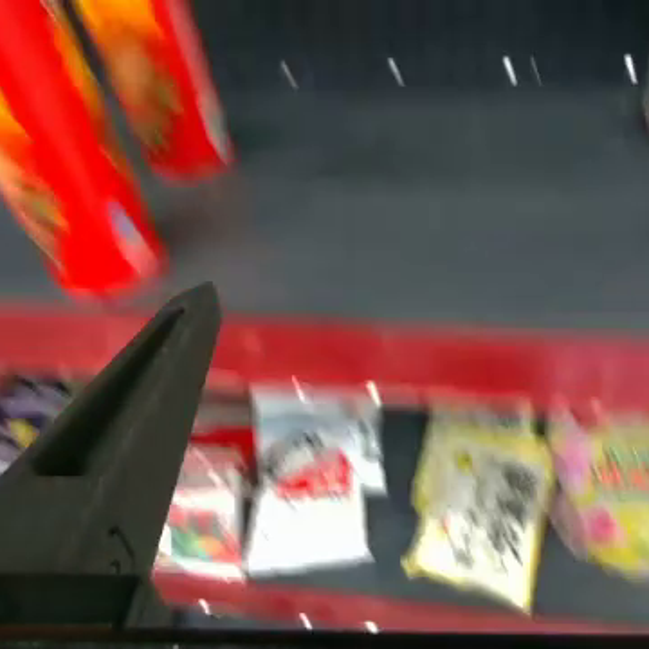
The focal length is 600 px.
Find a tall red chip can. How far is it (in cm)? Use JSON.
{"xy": [141, 29], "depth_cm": 37.8}
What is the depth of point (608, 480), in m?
0.584
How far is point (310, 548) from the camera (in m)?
0.676
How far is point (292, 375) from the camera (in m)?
0.345
